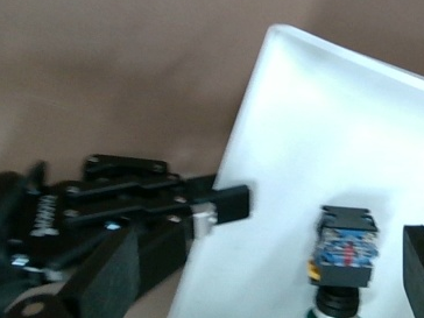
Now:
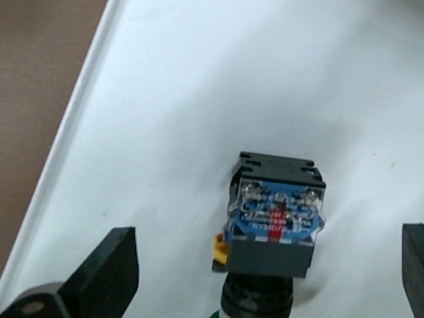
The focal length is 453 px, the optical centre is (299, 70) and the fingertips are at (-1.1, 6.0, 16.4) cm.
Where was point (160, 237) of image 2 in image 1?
[272, 261]
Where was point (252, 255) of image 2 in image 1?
[334, 274]
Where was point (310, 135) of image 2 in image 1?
[365, 194]
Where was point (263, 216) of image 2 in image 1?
[340, 250]
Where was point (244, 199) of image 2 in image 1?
[327, 240]
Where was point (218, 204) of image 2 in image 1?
[307, 240]
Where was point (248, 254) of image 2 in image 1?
[332, 273]
